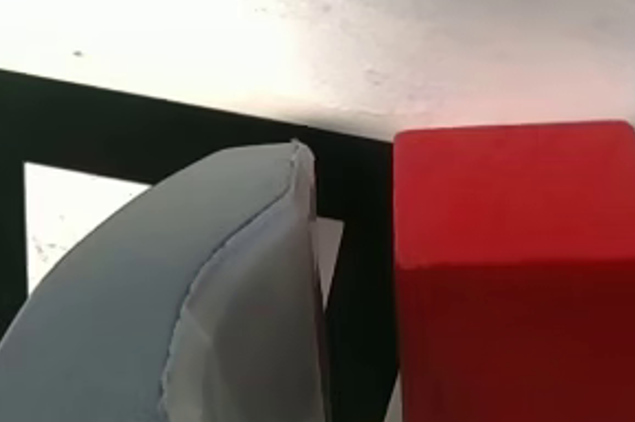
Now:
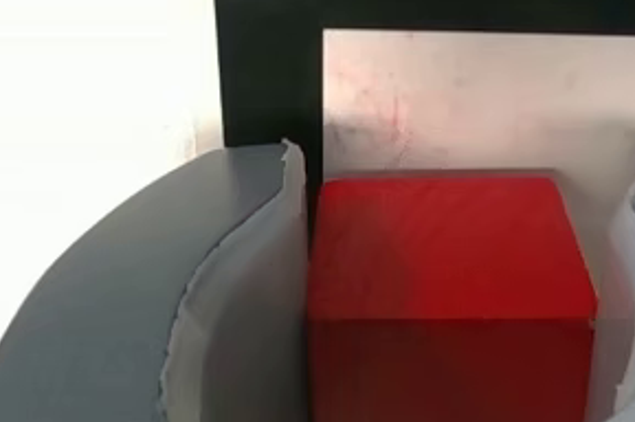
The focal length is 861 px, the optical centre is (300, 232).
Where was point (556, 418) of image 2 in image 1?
out of view
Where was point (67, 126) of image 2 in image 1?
out of view
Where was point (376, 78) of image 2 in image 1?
[71, 206]
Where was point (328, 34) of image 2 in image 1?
[28, 165]
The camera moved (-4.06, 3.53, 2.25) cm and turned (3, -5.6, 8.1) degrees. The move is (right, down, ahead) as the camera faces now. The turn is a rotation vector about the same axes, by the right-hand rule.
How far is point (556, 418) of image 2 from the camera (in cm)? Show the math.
Match in image 1: out of view, so can't triangulate
Estimated depth ≈ 12.3 cm
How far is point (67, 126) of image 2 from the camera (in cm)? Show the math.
Match in image 1: out of view, so can't triangulate
Estimated depth ≈ 15.8 cm
